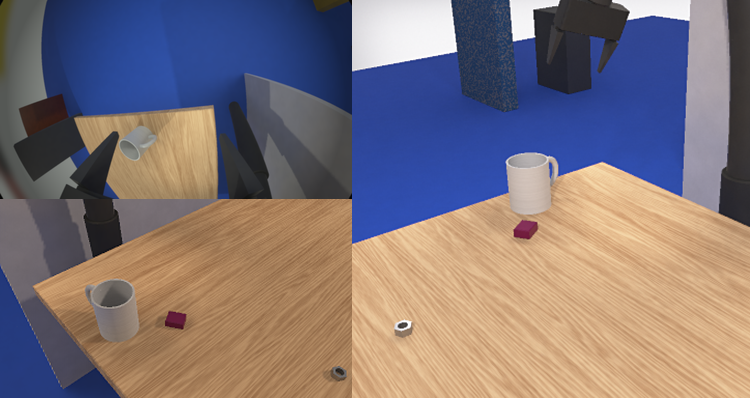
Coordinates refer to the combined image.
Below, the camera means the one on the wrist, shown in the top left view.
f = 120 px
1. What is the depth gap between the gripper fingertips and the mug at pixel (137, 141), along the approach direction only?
12cm
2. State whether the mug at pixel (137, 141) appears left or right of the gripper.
left
